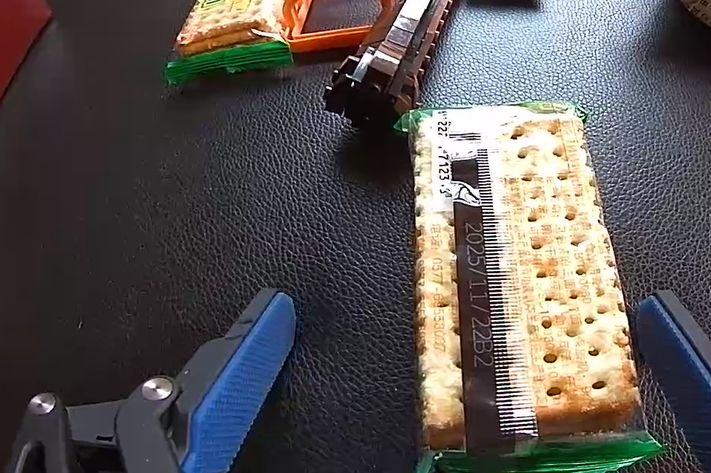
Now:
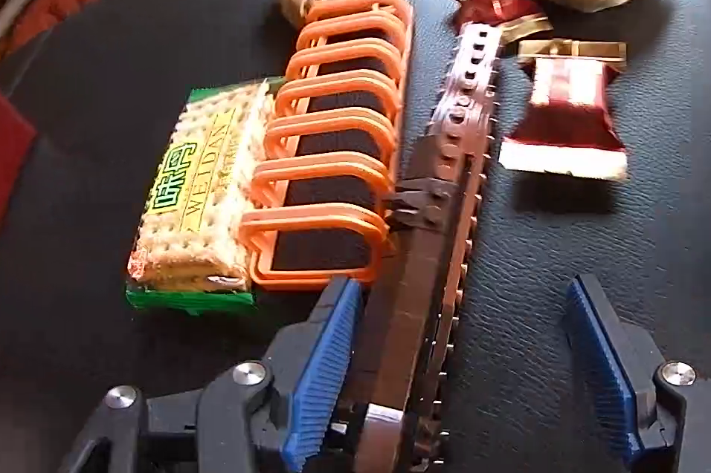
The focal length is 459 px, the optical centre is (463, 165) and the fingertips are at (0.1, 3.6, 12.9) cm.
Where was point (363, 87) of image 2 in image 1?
out of view
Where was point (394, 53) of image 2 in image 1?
out of view
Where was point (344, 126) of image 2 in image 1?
out of view
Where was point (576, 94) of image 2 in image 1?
out of view
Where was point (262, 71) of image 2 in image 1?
out of view
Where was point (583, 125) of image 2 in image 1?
out of view
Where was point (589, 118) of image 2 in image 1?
out of view
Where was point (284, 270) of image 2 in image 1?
[311, 32]
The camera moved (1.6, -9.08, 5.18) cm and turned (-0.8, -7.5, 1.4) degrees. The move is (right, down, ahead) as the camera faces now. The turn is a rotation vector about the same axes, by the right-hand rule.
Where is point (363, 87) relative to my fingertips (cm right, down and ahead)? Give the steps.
Same point in image 1: out of view, so can't triangulate
Estimated depth ~ 15.8 cm
Right of the camera = (x - centre x) * depth / focal length = (363 - 463) * 15.8 / 459 = -3.4 cm
Down from the camera = (y - centre y) * depth / focal length = (87 - 165) * 15.8 / 459 = -2.7 cm
Offset = (right, down, depth) - fingertips = (-3.4, -2.7, 15.8) - (0.1, 3.6, 12.9) = (-3.5, -6.3, 2.9) cm
If I closed now, would that point be between the fingertips? no
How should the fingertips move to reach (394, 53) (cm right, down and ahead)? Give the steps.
Same point in image 1: out of view, so can't triangulate
Estimated depth ~ 17.1 cm
Right of the camera = (x - centre x) * depth / focal length = (394 - 463) * 17.1 / 459 = -2.6 cm
Down from the camera = (y - centre y) * depth / focal length = (53 - 165) * 17.1 / 459 = -4.2 cm
Offset = (right, down, depth) - fingertips = (-2.6, -4.2, 17.1) - (0.1, 3.6, 12.9) = (-2.7, -7.8, 4.2) cm
If I closed now, would that point be between the fingertips? no
